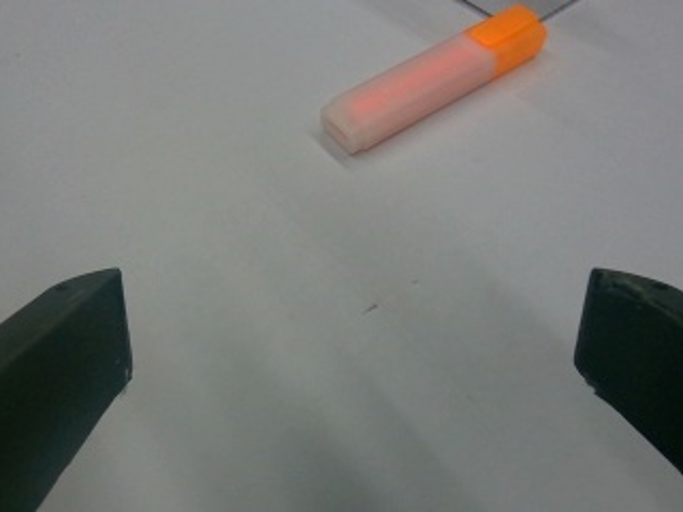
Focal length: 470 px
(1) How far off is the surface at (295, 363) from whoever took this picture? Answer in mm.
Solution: 152 mm
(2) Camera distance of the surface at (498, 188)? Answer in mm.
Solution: 189 mm
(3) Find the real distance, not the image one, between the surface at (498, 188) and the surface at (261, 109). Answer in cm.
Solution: 11.0 cm
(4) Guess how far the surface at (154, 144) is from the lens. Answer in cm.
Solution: 20.2 cm
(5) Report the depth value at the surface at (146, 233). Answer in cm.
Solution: 17.7 cm
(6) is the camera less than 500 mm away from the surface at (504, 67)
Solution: Yes
